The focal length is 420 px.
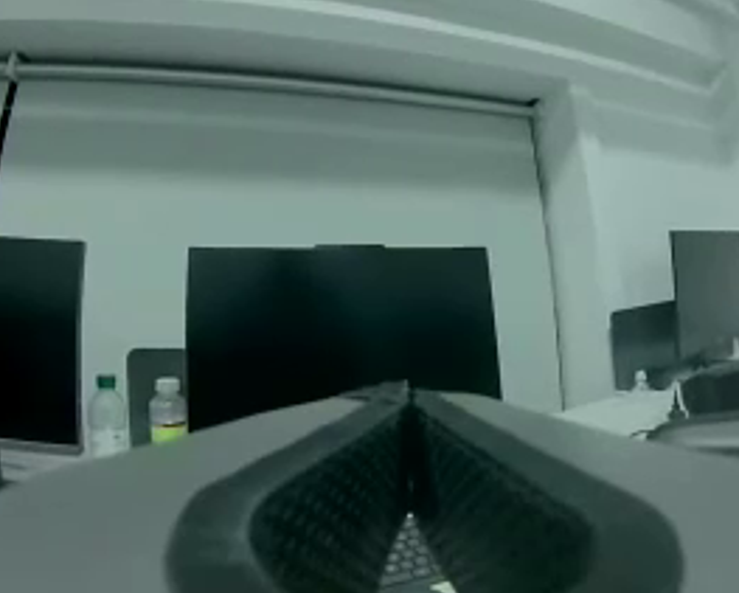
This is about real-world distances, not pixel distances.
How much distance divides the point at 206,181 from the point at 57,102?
0.504m

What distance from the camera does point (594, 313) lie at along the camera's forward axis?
3.963ft

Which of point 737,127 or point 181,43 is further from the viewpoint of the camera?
point 737,127

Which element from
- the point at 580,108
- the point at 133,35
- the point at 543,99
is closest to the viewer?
the point at 133,35

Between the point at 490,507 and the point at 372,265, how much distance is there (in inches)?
25.54

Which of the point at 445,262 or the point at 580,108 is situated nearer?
the point at 445,262

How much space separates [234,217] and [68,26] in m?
0.674

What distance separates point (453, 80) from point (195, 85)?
31.36 inches

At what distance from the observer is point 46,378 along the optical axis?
1.831 feet

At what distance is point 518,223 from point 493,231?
0.109 m

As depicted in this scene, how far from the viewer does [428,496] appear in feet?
0.346

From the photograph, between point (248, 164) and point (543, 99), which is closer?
point (248, 164)

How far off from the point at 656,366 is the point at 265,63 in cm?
147.8

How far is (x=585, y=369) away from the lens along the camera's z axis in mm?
1253

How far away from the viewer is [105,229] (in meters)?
1.024

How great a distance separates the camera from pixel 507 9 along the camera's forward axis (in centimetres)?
109.7

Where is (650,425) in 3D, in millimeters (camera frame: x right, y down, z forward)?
(616, 320, 853)

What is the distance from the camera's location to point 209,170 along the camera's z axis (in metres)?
1.097

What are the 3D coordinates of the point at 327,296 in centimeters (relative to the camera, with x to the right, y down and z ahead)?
(-6.9, 0.1, 69.9)

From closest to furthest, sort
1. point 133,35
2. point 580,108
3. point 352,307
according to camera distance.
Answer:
1. point 352,307
2. point 133,35
3. point 580,108

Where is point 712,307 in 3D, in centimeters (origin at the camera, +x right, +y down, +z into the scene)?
(104.7, 8.7, 109.6)

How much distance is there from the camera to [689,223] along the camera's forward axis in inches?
53.45

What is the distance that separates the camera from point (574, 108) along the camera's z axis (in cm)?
120.2
